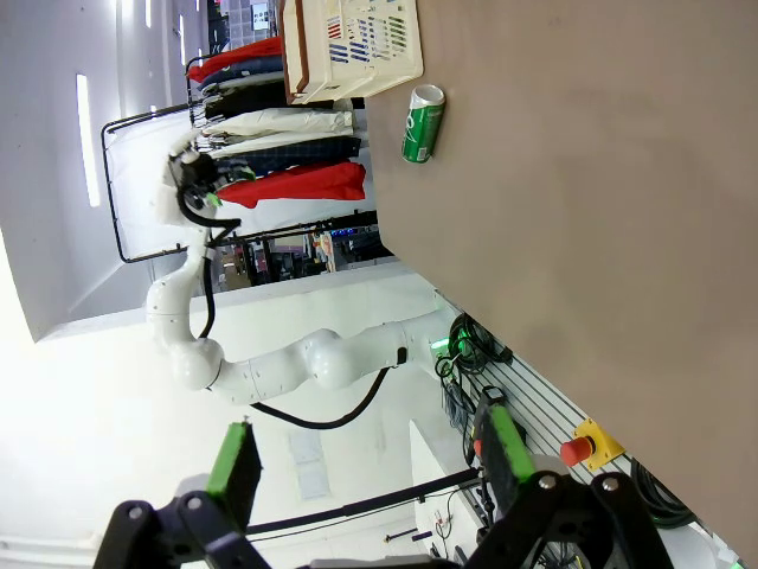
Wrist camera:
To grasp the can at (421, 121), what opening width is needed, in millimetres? roughly 55 mm
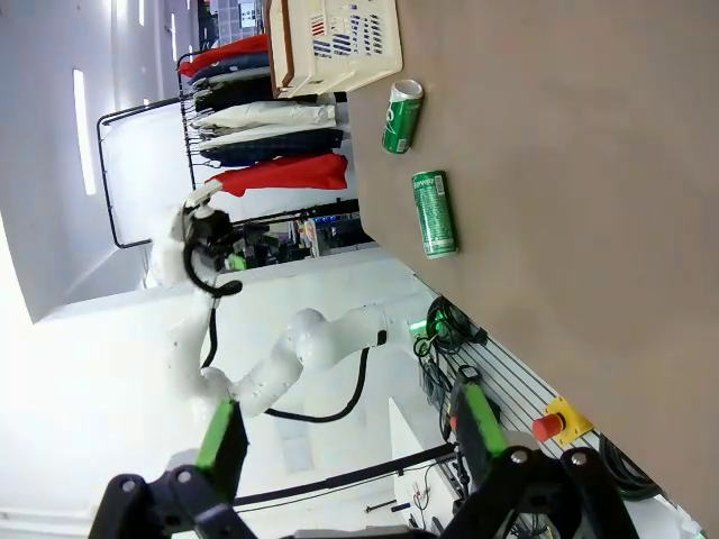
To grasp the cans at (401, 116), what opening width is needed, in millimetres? roughly 53 mm
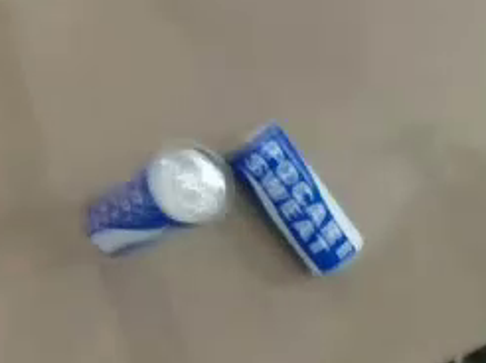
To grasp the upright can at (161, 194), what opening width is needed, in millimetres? roughly 41 mm
